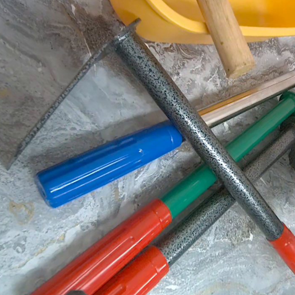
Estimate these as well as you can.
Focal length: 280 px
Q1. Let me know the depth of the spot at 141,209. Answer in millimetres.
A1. 244 mm

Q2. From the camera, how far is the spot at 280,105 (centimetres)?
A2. 32.8 cm

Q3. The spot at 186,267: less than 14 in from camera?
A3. yep

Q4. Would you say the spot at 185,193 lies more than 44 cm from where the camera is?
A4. nope

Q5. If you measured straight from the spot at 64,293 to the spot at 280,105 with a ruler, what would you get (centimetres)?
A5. 28.3 cm

